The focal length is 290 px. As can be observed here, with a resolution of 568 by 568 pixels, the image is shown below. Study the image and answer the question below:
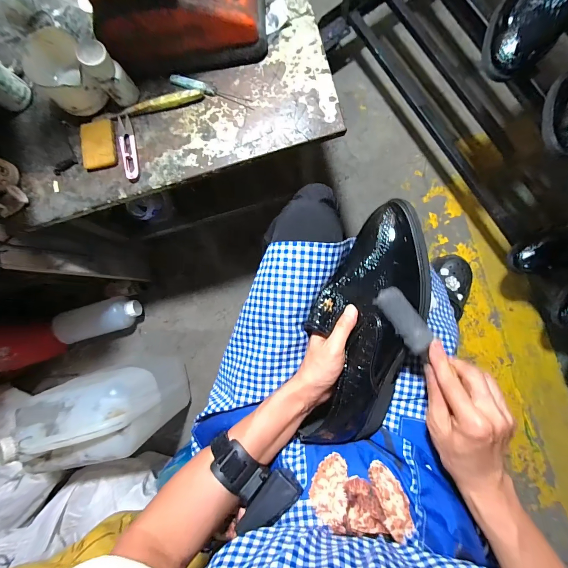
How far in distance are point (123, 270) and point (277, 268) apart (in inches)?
21.56

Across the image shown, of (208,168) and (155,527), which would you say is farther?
(208,168)

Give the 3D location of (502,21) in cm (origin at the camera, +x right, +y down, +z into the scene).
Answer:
(31.0, -37.2, 40.4)

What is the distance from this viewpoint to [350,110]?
79.6cm

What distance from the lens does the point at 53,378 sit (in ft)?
2.70

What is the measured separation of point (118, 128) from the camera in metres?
0.44

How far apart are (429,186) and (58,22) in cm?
83.3

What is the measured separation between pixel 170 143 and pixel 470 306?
0.80 m

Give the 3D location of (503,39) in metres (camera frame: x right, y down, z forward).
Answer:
(0.299, -0.333, 0.388)

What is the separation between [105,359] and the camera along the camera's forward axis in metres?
0.81

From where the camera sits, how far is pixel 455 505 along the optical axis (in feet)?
0.94

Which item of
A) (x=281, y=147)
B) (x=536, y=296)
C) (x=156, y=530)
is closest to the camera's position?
(x=156, y=530)

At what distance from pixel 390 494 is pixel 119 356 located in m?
0.78

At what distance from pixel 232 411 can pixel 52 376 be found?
77.2 cm

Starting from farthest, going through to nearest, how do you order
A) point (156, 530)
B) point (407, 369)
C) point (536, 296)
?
point (536, 296) → point (407, 369) → point (156, 530)

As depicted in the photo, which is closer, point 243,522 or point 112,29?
point 243,522

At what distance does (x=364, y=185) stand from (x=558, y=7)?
17.84 inches

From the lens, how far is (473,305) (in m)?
0.77

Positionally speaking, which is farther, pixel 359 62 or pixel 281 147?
pixel 359 62

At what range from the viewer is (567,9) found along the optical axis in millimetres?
368

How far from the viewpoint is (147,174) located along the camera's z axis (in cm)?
43.7

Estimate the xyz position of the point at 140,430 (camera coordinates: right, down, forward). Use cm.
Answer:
(-29.3, 30.1, 58.4)

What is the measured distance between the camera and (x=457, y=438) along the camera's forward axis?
0.862 feet
